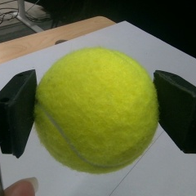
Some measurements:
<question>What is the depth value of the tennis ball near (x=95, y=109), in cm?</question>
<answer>8.2 cm.</answer>
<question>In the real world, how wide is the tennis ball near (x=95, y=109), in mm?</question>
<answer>68 mm.</answer>
